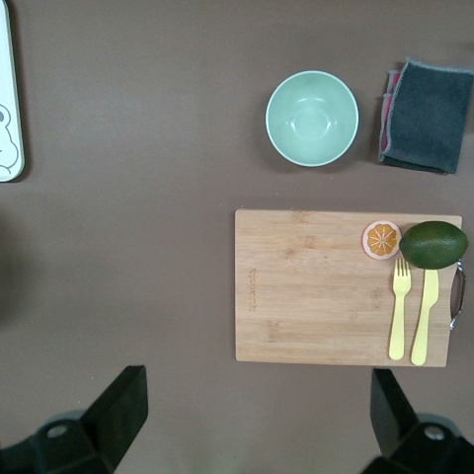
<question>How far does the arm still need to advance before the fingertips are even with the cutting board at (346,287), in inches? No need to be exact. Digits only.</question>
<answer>16</answer>
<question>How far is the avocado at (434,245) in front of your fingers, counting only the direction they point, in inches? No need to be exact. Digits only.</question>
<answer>13</answer>
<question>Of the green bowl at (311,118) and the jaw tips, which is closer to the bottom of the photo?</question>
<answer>The jaw tips.</answer>
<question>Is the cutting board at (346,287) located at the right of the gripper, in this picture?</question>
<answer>Yes.</answer>
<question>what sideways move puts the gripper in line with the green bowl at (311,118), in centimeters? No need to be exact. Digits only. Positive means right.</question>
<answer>+5</answer>
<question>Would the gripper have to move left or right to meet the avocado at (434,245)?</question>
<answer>right</answer>
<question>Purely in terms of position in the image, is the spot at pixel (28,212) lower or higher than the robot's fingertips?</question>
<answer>Higher.</answer>
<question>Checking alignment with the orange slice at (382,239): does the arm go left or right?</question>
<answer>right</answer>
